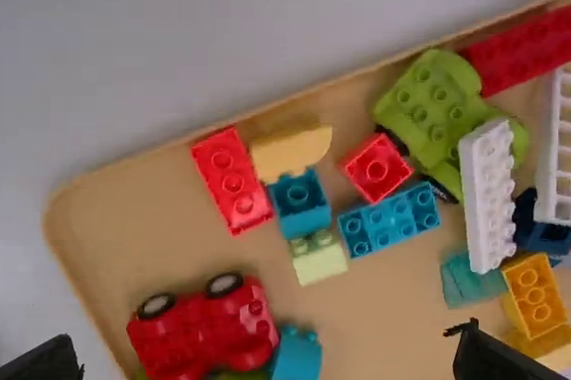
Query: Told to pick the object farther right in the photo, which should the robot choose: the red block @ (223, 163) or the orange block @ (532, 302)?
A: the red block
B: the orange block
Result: B
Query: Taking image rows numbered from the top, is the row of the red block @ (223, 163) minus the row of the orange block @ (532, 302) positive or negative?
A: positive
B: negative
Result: B
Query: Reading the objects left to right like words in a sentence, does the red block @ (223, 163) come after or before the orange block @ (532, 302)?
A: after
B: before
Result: B
